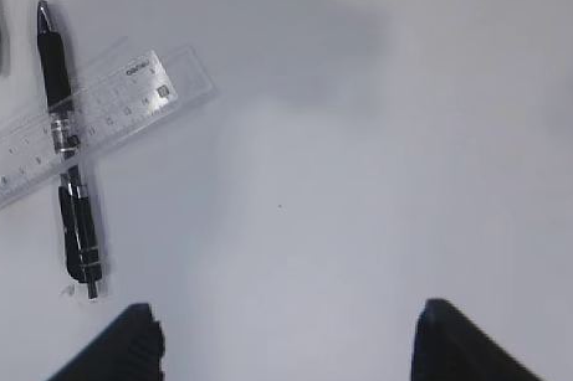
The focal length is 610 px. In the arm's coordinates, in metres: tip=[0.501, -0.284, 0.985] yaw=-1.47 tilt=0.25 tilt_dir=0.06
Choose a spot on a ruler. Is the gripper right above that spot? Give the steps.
Ruler: pixel (151, 89)
Going straight down, the gripper lands at: (271, 174)
Error right in the picture ≈ -0.057 m
Error up in the picture ≈ 0.043 m
Picture right, in the arm's axes = (cos(yaw), sin(yaw)) = (cos(-1.47), sin(-1.47)) = (0.101, -0.995)
Picture up, in the arm's axes = (-sin(yaw), cos(yaw)) = (0.995, 0.101)
Move = error right × picture right + error up × picture up = -0.057 × (0.101, -0.995) + 0.043 × (0.995, 0.101) = (0.037, 0.061) m
Target = tip + move = (0.501, -0.284) + (0.037, 0.061) = (0.538, -0.223) m
Distance to move = √(0.037² + 0.061²) = 0.071 m
Lined up (within 0.02 m)? 0.071 ≥ 0.02, so no
